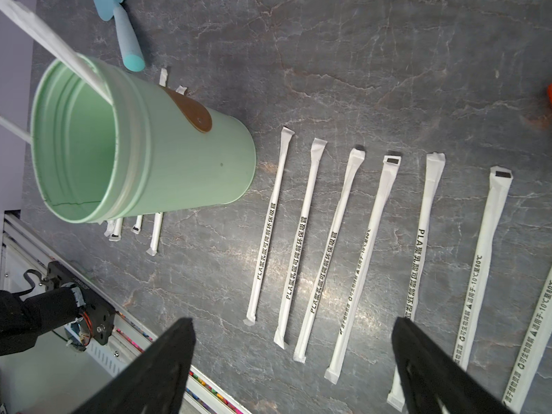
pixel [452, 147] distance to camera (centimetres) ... 19
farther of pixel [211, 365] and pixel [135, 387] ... pixel [211, 365]
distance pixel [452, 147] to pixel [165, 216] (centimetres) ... 36
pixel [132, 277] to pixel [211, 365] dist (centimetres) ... 19
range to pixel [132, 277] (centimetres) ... 40
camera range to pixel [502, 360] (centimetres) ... 19
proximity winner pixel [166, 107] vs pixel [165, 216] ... pixel [166, 107]
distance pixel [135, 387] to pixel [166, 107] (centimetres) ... 17
